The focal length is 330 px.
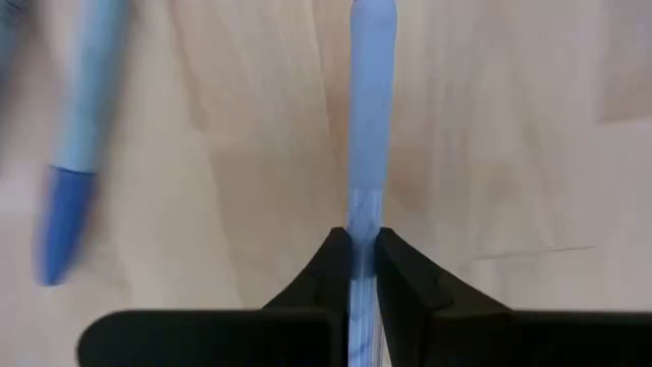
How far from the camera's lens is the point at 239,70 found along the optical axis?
11.6 centimetres

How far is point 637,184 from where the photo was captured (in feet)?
0.378

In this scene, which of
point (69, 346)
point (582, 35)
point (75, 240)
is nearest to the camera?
point (582, 35)

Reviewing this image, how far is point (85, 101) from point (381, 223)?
114 mm

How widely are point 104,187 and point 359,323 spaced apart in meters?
0.111

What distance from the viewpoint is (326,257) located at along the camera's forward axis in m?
0.081

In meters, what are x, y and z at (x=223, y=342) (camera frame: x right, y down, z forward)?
(-0.011, 0.017, 0.035)

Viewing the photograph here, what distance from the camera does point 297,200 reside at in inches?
4.94

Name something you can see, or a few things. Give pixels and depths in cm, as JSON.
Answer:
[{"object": "slim pale-blue pen", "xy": [369, 134], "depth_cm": 11.8}]

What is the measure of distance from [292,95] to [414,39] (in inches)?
1.79

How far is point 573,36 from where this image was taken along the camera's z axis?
0.106m

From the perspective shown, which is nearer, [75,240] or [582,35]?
[582,35]

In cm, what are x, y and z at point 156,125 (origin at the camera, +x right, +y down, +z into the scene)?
(-6.4, -2.2, 12.3)

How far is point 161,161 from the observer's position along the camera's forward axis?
0.413ft

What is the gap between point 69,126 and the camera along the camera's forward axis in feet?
0.377

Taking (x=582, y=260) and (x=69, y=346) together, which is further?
(x=69, y=346)

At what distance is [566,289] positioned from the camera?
0.413ft

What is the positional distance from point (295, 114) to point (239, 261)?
2.48 inches
